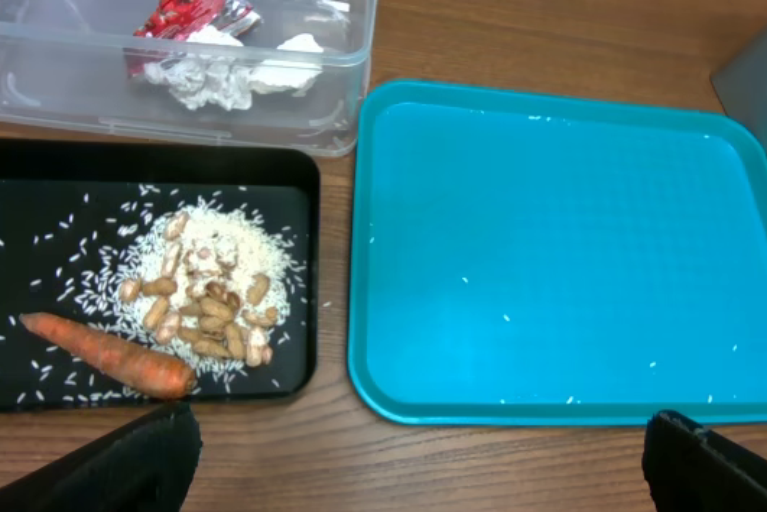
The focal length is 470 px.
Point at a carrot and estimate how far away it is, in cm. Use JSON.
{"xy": [140, 368], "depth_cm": 29.4}
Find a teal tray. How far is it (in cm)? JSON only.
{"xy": [584, 295], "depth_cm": 39.8}
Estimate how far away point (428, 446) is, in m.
0.336
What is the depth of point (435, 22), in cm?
49.4
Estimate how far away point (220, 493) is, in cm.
30.3
